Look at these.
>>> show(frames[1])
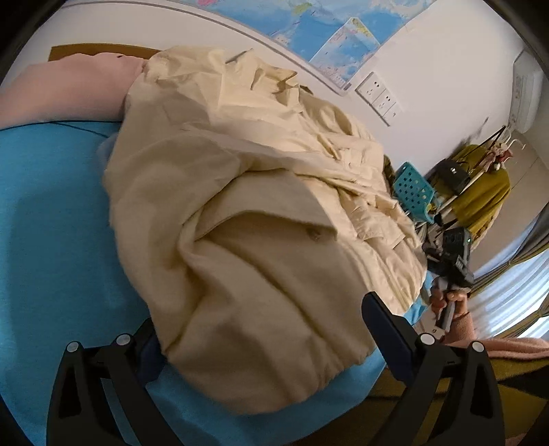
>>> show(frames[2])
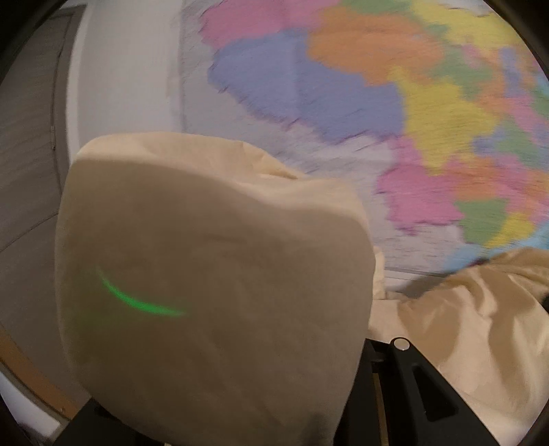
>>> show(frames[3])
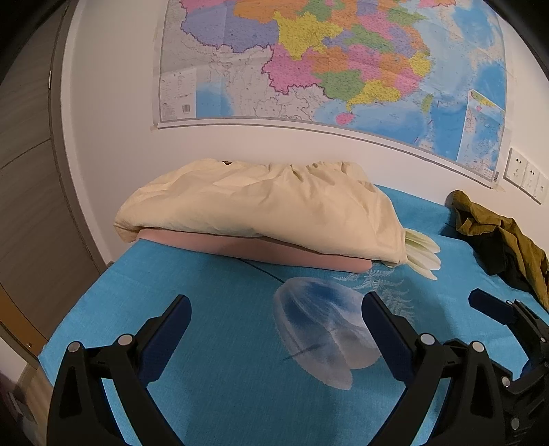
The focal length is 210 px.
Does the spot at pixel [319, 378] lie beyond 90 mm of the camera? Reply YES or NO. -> YES
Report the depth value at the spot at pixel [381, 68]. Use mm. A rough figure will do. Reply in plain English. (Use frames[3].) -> The spot at pixel [381, 68] lies at roughly 267 mm from the camera.
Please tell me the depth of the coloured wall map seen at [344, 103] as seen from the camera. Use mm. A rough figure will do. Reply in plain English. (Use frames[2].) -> The z-distance from the camera to the coloured wall map seen at [344, 103] is 210 mm.
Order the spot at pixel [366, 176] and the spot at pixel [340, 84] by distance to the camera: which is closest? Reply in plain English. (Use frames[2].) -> Between the spot at pixel [366, 176] and the spot at pixel [340, 84], the one more in the foreground is the spot at pixel [340, 84].
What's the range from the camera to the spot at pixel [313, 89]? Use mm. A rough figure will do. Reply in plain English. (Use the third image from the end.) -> The image puts the spot at pixel [313, 89] at a depth of 425 mm.
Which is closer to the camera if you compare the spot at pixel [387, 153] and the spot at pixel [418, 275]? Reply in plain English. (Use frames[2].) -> From the camera's viewpoint, the closer of the spot at pixel [387, 153] and the spot at pixel [418, 275] is the spot at pixel [387, 153].
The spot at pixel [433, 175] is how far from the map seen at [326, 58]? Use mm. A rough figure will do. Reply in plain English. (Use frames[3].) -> The distance separating the map seen at [326, 58] and the spot at pixel [433, 175] is roughly 329 mm.
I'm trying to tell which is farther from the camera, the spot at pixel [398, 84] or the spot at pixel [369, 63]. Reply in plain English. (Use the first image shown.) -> For the spot at pixel [398, 84] versus the spot at pixel [369, 63], the deeper object is the spot at pixel [398, 84].
